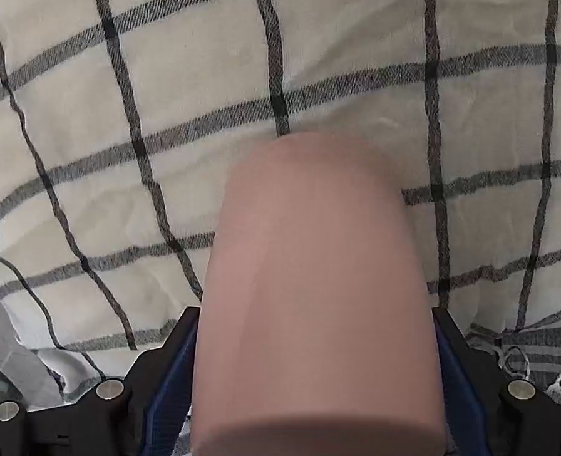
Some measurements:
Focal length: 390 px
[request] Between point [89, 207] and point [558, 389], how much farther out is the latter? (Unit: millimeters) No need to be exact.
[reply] 55 mm
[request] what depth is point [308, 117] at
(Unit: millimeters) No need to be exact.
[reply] 141 mm
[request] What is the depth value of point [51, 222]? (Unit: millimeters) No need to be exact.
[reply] 177 mm
